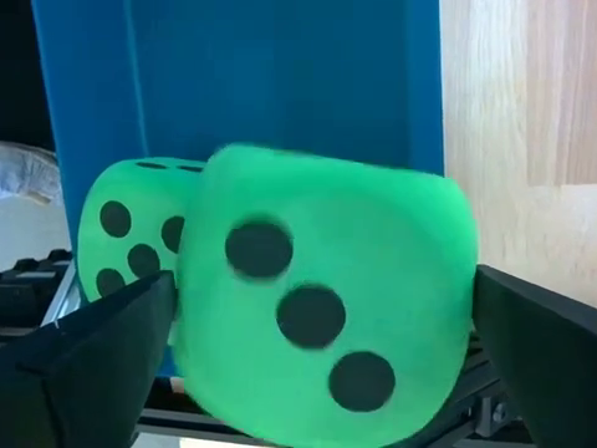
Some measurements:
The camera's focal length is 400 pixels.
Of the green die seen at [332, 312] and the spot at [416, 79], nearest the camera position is the green die seen at [332, 312].
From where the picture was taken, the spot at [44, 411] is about 5.9 centimeters away.
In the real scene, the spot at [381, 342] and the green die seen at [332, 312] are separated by 1.3 centimeters, point to point.
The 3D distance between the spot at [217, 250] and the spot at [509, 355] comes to 7.1 centimeters.
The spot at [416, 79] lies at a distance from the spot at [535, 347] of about 17.1 centimeters.
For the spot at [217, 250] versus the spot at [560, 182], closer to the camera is the spot at [217, 250].
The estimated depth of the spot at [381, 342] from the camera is 9.6 centimeters.
